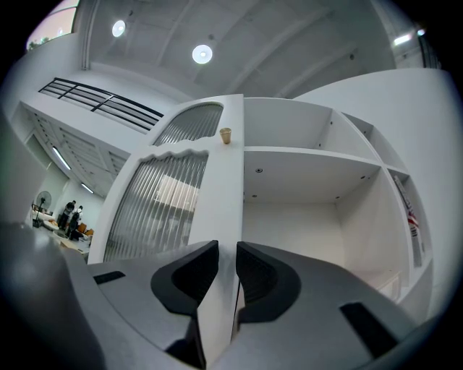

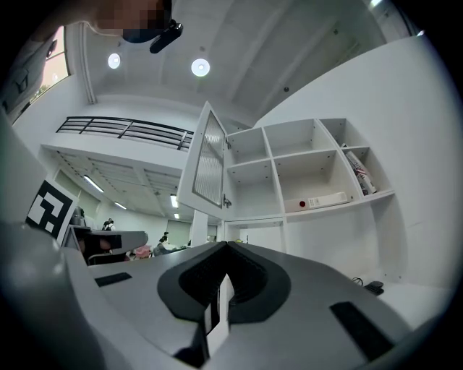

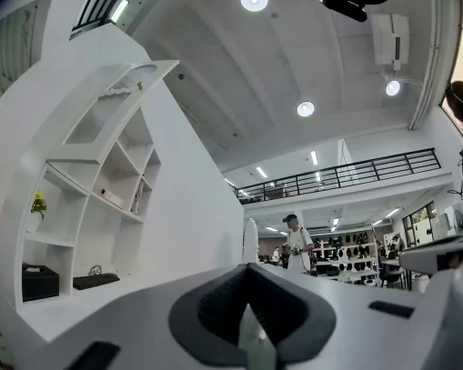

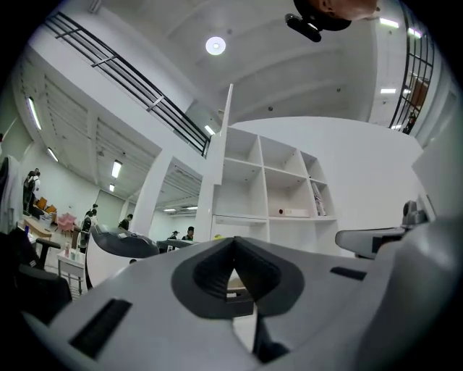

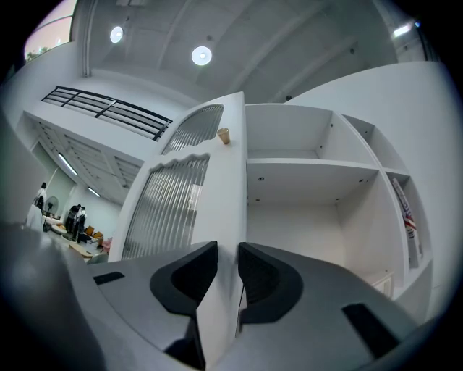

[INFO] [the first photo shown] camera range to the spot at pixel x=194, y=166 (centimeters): 18
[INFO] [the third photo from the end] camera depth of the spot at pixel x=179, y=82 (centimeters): 392
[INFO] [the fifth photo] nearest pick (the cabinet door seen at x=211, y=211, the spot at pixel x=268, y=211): cabinet door seen at x=211, y=211
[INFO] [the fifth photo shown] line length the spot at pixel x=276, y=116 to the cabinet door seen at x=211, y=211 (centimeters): 47
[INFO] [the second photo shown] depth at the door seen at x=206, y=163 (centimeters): 45
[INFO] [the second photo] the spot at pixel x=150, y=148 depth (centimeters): 183
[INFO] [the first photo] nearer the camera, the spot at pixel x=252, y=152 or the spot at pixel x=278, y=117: spot at pixel x=252, y=152
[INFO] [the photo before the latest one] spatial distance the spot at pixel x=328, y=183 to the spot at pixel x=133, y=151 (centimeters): 341
